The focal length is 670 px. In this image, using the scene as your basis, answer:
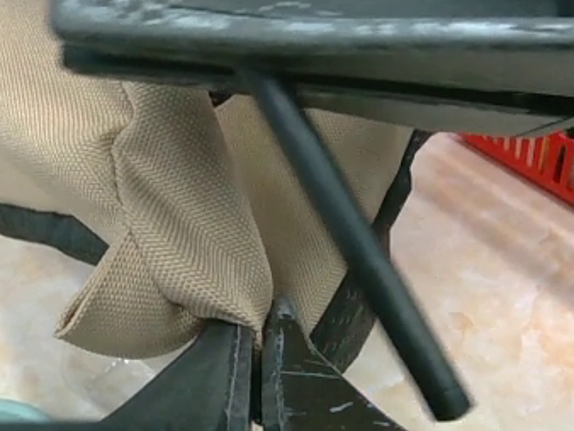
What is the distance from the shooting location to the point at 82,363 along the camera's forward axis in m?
0.443

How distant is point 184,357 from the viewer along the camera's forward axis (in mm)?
102

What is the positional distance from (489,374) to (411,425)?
73 mm

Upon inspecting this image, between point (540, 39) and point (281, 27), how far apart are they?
0.030 m

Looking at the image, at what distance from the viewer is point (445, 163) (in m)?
0.677

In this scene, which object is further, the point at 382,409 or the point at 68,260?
the point at 68,260

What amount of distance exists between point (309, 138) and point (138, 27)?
25 mm

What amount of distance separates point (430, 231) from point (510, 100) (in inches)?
19.99

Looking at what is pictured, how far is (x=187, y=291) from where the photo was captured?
4.73 inches

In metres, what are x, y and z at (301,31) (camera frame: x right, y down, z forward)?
(0.002, -0.022, 0.080)

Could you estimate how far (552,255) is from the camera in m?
0.566

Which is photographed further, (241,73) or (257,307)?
(257,307)

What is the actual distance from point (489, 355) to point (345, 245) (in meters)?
0.428

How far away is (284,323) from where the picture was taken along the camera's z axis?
11.9 centimetres

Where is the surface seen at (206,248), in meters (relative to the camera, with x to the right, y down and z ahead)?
(-0.015, 0.006, 0.120)

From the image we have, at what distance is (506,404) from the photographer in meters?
0.445

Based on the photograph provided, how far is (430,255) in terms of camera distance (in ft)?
1.855

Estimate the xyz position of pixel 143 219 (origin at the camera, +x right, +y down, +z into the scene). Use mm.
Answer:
(-27, 1, 121)

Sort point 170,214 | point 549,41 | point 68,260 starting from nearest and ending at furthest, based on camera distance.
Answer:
point 549,41 → point 170,214 → point 68,260

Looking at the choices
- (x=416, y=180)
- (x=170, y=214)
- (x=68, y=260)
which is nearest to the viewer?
(x=170, y=214)

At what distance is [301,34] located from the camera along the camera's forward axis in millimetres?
79

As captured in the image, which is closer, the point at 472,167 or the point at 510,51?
the point at 510,51
